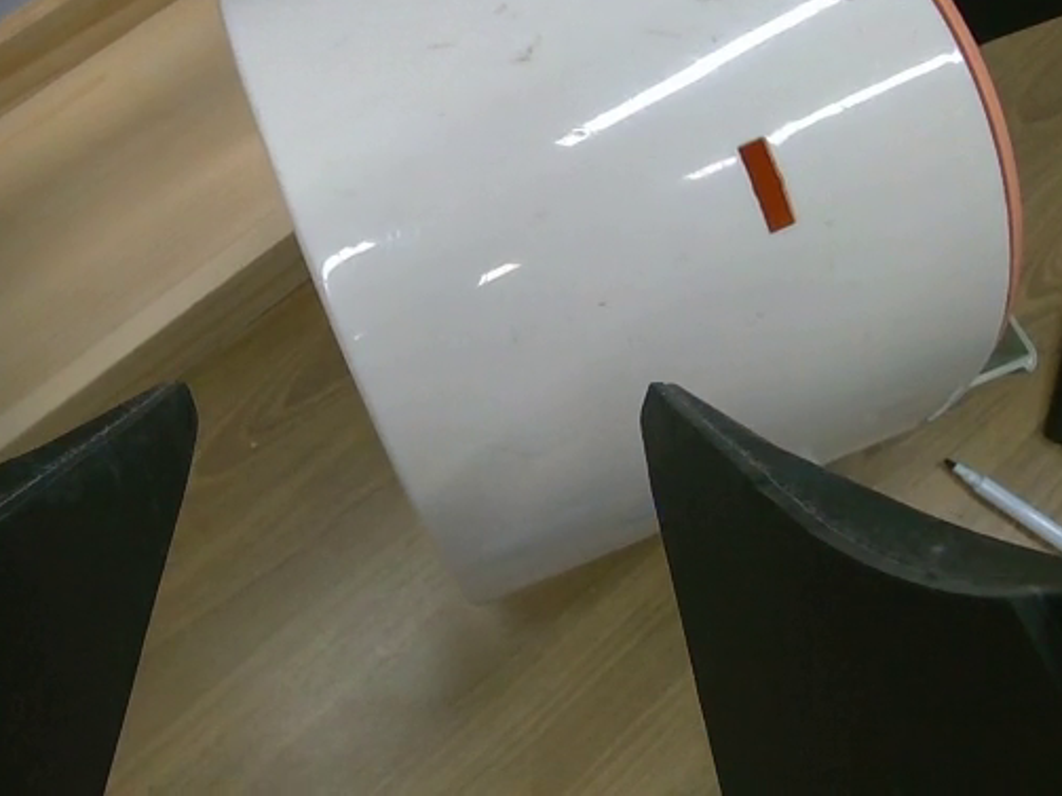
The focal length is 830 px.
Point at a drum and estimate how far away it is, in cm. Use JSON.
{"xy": [613, 163], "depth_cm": 19.7}
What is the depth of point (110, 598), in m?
0.12
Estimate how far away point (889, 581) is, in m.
0.07
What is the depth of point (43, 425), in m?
0.40
